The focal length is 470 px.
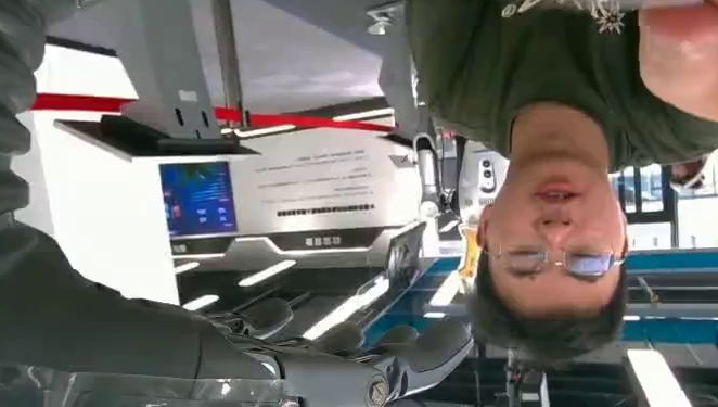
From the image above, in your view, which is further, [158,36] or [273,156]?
[273,156]

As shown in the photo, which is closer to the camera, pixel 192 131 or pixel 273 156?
pixel 192 131

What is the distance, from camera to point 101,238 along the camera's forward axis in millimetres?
3096

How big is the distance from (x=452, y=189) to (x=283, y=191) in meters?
4.980

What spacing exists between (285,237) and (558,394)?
15.067ft

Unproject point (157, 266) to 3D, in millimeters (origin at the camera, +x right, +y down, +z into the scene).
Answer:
(-1534, 480, 3501)

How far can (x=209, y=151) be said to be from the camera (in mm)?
1294

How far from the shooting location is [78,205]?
2.971 meters

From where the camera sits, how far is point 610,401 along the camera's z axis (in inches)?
108.40

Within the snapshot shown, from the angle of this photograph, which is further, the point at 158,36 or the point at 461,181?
the point at 461,181

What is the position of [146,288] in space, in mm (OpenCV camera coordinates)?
(-1571, 627, 3392)

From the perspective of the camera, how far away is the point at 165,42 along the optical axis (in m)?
1.243

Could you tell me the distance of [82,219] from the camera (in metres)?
2.993

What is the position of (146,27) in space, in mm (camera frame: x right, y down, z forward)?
(-547, -452, 1200)

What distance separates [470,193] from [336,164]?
15.678 ft

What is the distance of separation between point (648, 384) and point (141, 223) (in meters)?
3.376

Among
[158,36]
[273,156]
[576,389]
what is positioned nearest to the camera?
[158,36]

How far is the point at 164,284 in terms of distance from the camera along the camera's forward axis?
3542mm

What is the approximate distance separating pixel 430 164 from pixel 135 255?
237.5 centimetres

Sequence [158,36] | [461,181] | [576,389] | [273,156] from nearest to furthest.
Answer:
[158,36], [461,181], [576,389], [273,156]

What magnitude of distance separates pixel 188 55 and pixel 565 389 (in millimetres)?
2750

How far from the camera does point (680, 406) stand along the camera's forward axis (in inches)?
89.12

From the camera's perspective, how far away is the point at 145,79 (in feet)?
4.014
